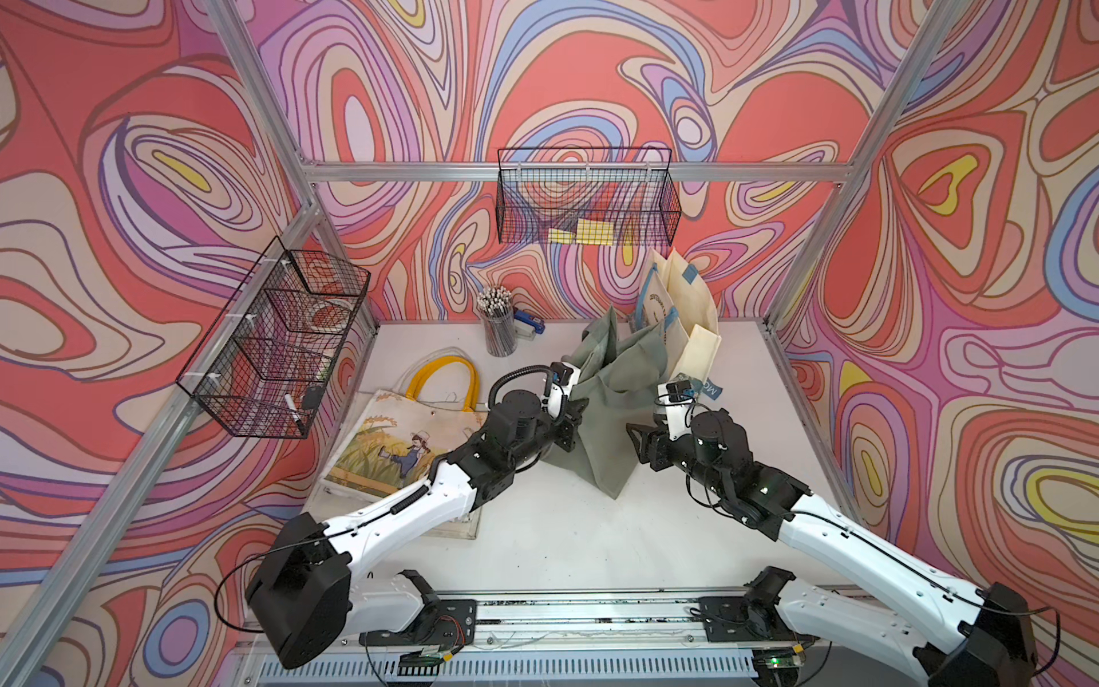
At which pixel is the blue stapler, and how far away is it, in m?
(537, 324), 1.189 m
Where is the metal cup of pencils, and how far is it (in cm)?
(495, 304), 101.4 cm
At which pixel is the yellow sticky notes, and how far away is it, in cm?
(586, 231), 93.4 cm
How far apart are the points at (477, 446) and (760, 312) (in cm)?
102.1
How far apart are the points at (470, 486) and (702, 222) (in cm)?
84.0
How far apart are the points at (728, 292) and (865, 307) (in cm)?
36.2
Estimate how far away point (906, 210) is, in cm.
79.2
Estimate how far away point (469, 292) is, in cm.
119.4
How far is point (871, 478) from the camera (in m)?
0.892
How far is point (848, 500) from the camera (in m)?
0.941
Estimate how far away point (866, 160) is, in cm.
88.2
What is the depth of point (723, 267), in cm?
113.9
